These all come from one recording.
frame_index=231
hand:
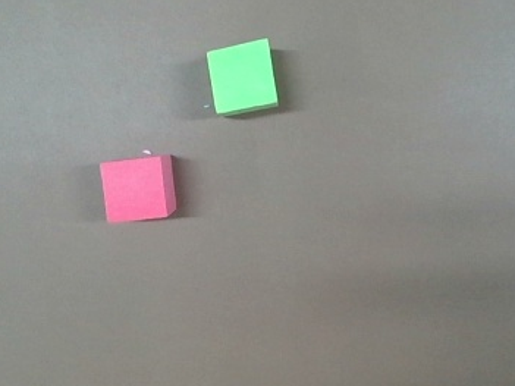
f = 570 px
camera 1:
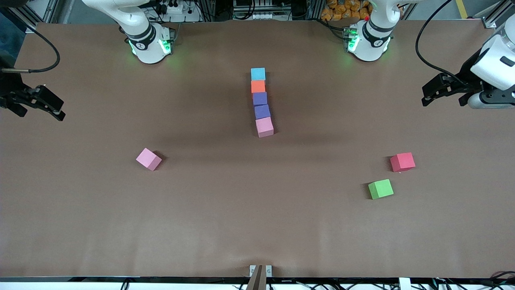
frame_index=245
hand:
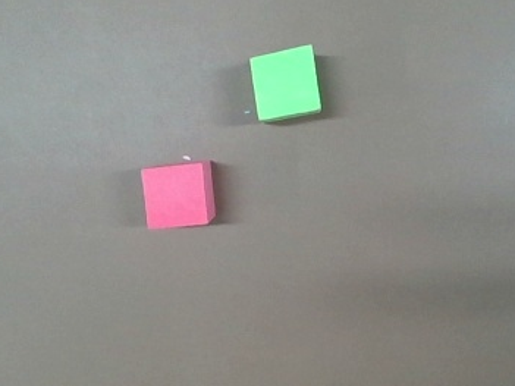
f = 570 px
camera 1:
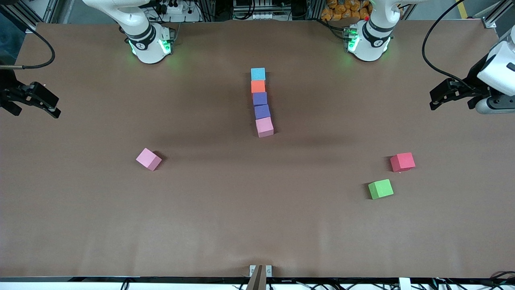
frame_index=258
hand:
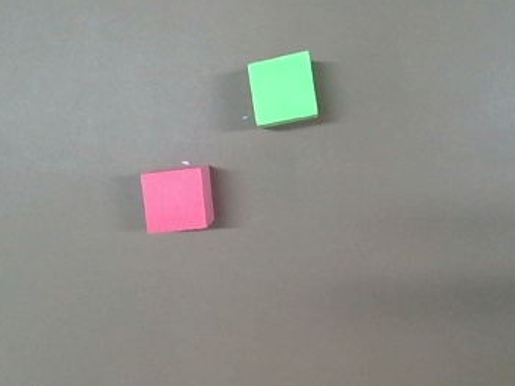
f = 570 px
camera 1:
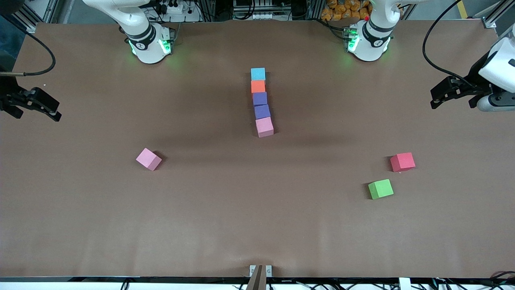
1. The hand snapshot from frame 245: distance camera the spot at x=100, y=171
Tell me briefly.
The spot at x=100, y=171 is at a depth of 616 millimeters.
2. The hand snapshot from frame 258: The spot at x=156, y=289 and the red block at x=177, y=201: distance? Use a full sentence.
The spot at x=156, y=289 and the red block at x=177, y=201 are 124 millimeters apart.
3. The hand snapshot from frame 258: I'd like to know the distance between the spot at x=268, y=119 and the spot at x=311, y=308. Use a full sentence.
The distance from the spot at x=268, y=119 to the spot at x=311, y=308 is 215 millimeters.
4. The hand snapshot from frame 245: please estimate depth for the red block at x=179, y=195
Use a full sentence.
The camera depth at the red block at x=179, y=195 is 554 millimeters.
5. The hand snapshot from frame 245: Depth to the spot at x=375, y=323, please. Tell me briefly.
The spot at x=375, y=323 sits 610 millimeters from the camera.
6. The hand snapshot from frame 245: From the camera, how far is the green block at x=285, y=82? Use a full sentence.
Looking through the camera, the green block at x=285, y=82 is about 536 millimeters away.
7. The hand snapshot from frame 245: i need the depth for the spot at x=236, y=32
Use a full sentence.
The picture puts the spot at x=236, y=32 at a depth of 593 millimeters.
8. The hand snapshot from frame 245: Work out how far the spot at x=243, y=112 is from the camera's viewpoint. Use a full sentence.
Relative to the camera, the spot at x=243, y=112 sits at a depth of 600 millimeters.
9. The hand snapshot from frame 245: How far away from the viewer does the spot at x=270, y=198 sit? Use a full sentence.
Judging by eye, the spot at x=270, y=198 is 606 millimeters from the camera.
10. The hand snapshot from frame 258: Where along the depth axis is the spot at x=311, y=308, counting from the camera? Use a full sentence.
The distance between the lens and the spot at x=311, y=308 is 618 millimeters.
